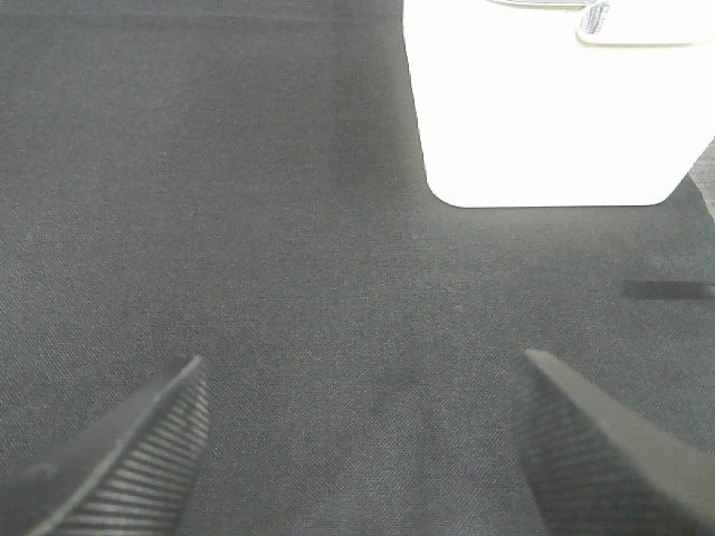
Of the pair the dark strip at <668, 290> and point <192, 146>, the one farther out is point <192, 146>.
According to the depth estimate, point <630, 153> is 42.8 centimeters from the camera.
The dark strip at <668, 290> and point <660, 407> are 9.9 centimeters apart.
